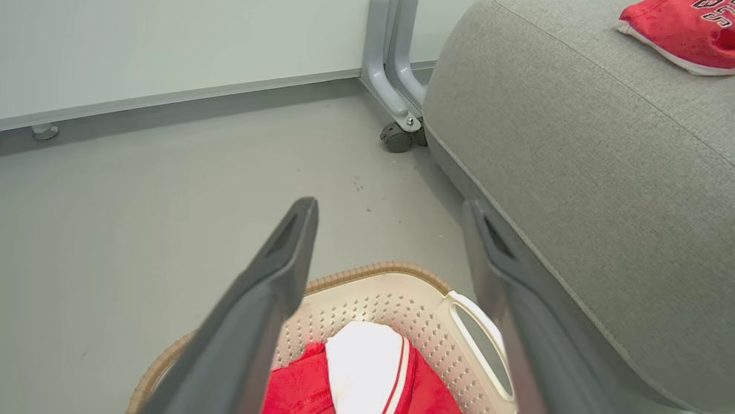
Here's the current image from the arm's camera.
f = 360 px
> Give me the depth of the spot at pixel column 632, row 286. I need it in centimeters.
36.1 cm.
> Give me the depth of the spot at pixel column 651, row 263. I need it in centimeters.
33.8 cm.
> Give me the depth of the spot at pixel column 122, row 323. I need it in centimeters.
45.8 cm.
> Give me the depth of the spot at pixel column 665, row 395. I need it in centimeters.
36.9 cm.
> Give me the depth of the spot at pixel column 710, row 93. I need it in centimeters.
32.1 cm.
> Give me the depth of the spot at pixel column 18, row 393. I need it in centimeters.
39.5 cm.
